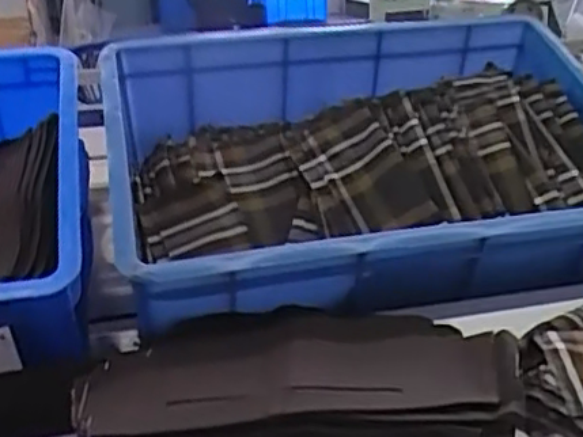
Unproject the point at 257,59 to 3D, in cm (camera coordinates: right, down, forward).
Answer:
(-3.9, -18.1, 90.0)

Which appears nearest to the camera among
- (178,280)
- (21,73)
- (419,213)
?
(178,280)

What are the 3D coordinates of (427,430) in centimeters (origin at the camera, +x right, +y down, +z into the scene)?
(8.7, 13.6, 50.3)

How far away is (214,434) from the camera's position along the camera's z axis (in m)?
0.516

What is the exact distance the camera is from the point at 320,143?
790 mm

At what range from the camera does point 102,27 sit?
1574 mm

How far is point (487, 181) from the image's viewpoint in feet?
2.520

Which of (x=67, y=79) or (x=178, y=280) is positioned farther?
(x=67, y=79)

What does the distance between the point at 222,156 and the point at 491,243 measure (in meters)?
0.277

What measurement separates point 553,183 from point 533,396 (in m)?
0.293

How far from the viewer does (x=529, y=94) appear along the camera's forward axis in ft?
2.807

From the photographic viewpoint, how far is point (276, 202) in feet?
2.556

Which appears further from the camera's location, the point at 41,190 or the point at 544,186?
the point at 544,186

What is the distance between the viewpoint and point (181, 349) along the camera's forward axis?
63.0 centimetres

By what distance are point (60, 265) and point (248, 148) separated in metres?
0.242

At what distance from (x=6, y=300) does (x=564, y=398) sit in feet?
1.353

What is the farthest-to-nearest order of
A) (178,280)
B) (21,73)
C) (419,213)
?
(21,73) > (419,213) > (178,280)

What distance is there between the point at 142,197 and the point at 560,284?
402mm

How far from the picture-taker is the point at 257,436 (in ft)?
1.692

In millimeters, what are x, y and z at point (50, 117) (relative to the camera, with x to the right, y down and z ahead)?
(-234, -98, 775)

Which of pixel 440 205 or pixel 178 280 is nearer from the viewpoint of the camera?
pixel 178 280

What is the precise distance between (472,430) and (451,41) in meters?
0.594

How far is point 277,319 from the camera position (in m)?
0.666
